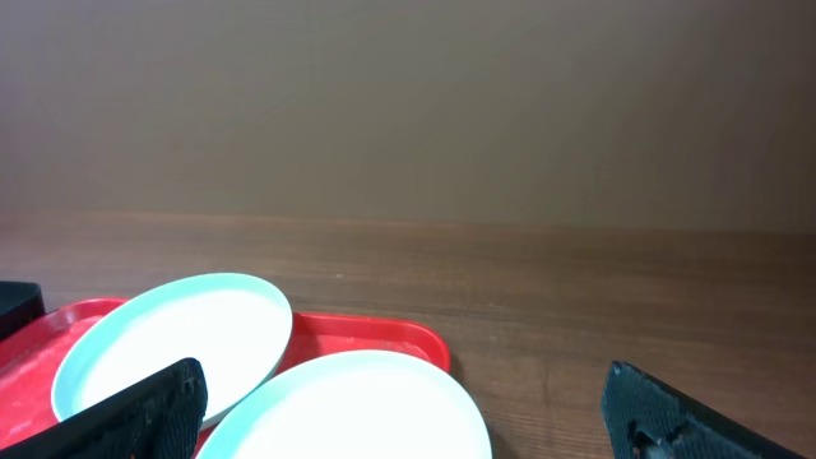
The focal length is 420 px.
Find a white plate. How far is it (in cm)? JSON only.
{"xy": [213, 318], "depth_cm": 40.6}
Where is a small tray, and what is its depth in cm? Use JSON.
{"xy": [327, 333], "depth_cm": 39.2}
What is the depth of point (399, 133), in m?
0.584
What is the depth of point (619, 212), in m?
0.586
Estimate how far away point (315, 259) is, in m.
0.535
